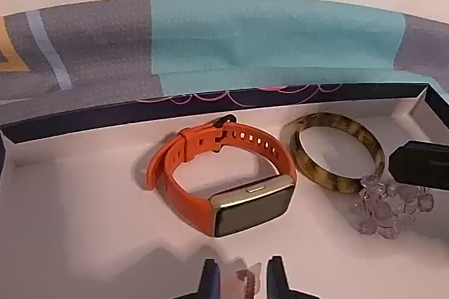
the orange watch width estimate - 6.6 centimetres
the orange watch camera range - 15.2 centimetres
